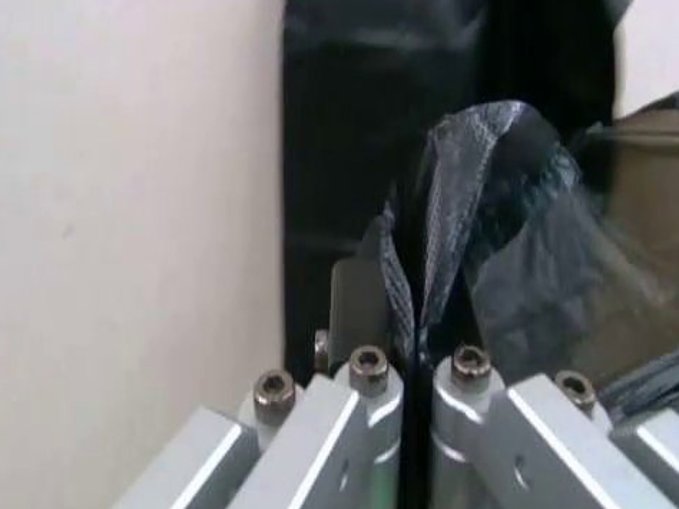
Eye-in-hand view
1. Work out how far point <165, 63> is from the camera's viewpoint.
About 318 mm.
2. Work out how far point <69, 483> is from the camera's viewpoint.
About 412 mm.
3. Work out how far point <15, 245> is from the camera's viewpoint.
About 332 mm.
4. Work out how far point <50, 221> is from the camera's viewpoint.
About 334 mm.
